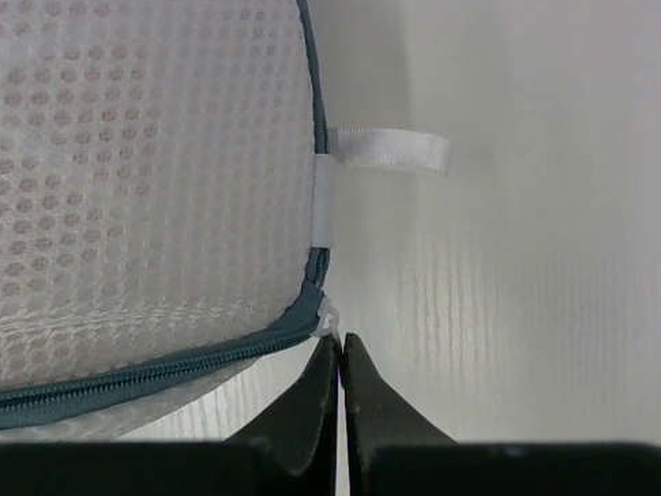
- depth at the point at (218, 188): 13.9 centimeters
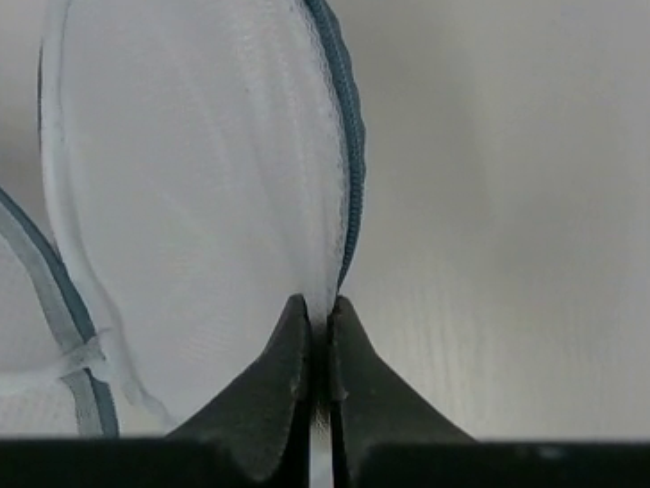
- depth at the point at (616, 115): 31.8 centimeters
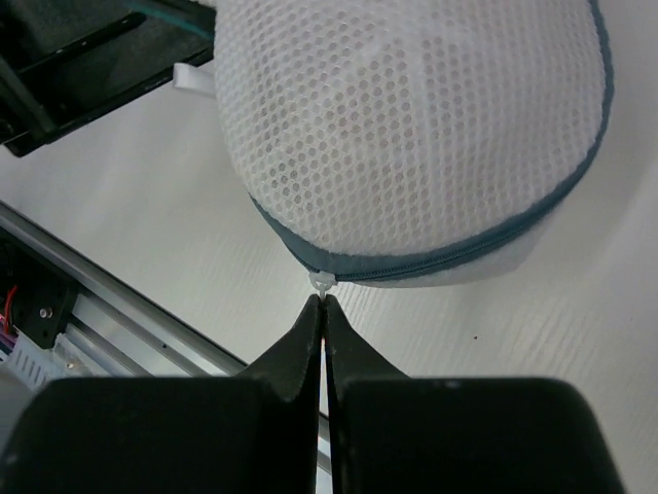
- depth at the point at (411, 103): 12.5 centimeters
